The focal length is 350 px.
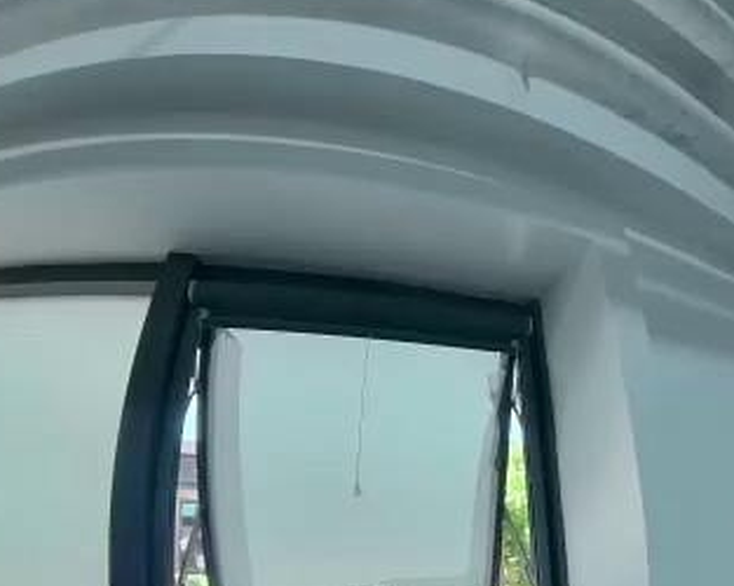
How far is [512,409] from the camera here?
2.866ft

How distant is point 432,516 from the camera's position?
0.825 meters

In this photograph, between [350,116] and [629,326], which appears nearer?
[629,326]

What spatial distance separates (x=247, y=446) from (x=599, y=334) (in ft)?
2.882

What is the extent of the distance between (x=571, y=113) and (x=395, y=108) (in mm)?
376

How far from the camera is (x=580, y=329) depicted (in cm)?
70.2

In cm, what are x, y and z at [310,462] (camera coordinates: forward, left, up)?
(86.4, 16.3, -41.7)

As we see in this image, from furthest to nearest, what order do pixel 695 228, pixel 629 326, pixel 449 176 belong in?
pixel 695 228
pixel 449 176
pixel 629 326

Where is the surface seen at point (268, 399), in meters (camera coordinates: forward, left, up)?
(0.906, 0.257, -0.255)

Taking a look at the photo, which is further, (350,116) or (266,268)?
(266,268)

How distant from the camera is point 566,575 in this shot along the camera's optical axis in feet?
1.672

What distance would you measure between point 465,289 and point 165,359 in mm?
726

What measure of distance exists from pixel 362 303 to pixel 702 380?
2.842 ft

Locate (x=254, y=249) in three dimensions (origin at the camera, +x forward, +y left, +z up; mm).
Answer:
(895, 262, 105)

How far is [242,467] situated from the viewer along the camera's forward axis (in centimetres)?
85.6

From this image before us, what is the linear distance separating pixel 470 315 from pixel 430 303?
0.344 ft

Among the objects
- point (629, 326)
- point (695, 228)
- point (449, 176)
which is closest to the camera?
point (629, 326)

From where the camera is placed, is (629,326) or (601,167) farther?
(601,167)

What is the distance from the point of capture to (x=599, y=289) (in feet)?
2.169

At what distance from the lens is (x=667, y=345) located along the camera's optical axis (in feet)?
2.084

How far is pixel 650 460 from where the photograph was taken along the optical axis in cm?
43.1

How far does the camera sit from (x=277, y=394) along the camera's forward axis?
91.0 cm

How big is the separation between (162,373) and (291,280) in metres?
0.361
